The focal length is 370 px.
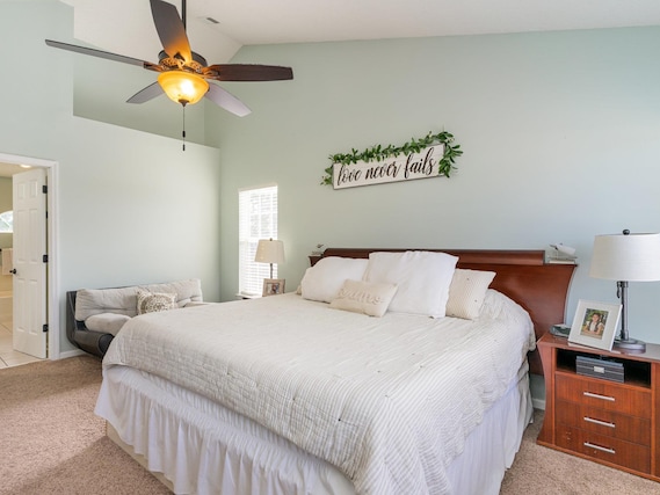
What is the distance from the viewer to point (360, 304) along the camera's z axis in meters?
2.66

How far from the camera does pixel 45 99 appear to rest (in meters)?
3.67

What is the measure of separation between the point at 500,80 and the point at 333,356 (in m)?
2.65

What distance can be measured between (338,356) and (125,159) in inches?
156

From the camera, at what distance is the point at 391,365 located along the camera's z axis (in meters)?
1.52

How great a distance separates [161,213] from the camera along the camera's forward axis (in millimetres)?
4685

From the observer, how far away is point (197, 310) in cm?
255

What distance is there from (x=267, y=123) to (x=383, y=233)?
217cm

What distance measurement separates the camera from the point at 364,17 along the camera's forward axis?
3.23m

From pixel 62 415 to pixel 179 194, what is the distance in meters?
2.96

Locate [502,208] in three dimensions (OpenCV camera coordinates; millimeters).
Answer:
(1374, -314, 3000)

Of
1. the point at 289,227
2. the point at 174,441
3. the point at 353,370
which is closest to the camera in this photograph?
the point at 353,370

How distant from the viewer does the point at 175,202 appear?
190 inches

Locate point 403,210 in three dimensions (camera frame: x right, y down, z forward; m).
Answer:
(0.68, -0.35, 3.51)

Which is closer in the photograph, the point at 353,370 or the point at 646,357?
the point at 353,370

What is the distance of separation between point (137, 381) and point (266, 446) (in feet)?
3.50

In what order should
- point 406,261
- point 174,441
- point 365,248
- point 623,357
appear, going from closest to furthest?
1. point 174,441
2. point 623,357
3. point 406,261
4. point 365,248

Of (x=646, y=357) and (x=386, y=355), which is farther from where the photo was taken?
(x=646, y=357)

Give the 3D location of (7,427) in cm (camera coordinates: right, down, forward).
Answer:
(-221, 123, 244)

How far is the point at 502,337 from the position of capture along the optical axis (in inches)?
84.1

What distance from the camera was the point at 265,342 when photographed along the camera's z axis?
1799 mm

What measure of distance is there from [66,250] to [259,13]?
10.4 ft

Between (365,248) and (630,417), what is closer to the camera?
(630,417)
